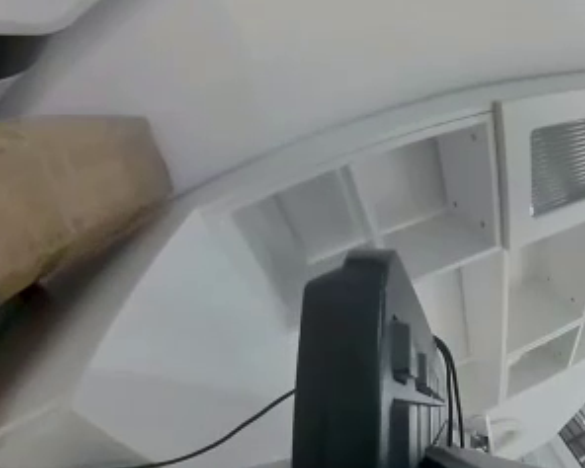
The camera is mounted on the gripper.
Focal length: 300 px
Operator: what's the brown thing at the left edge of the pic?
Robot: looks like a cardboard box
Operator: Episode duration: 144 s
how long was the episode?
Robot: 144 s
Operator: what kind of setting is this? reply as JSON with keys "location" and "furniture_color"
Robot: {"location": "indoors", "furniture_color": "white"}
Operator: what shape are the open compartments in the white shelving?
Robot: rectangular, box-like
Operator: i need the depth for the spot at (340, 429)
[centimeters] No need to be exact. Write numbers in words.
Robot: Six centimetres
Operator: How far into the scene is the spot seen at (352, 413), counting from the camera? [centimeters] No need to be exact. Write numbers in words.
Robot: Six centimetres
